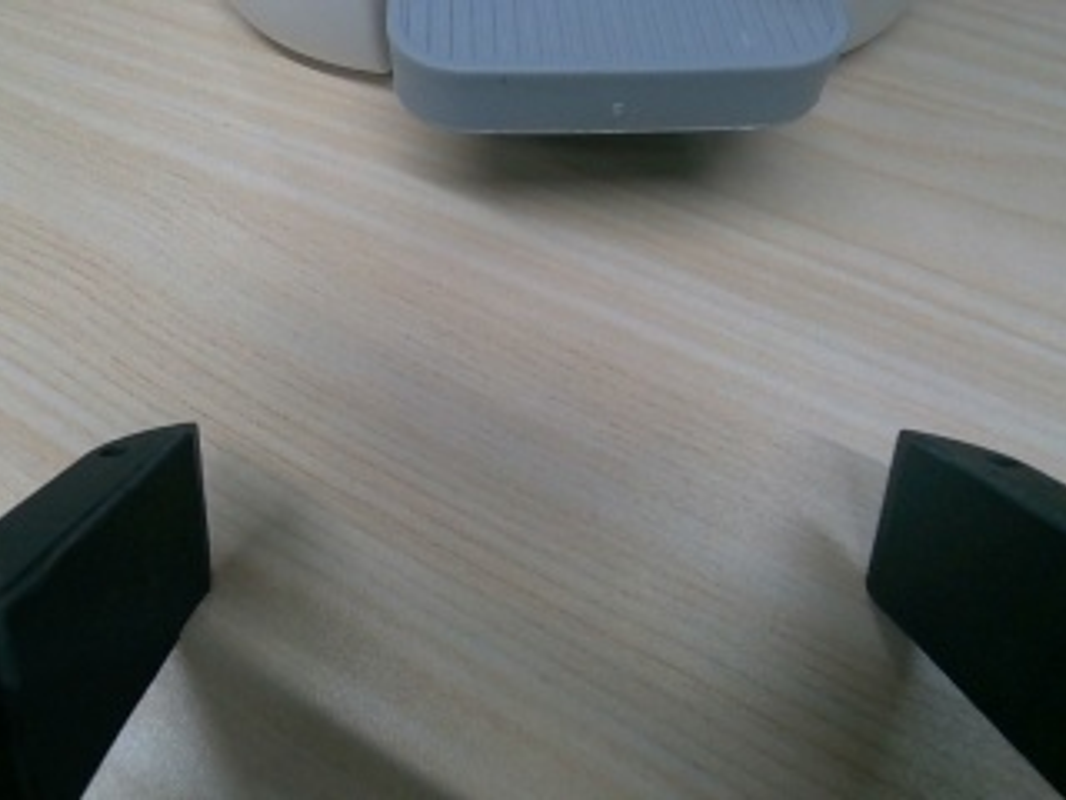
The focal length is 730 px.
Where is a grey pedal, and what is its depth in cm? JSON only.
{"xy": [508, 65], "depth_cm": 10.0}
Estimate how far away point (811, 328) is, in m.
0.12
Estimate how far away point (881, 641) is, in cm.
9.6
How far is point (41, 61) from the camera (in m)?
0.15
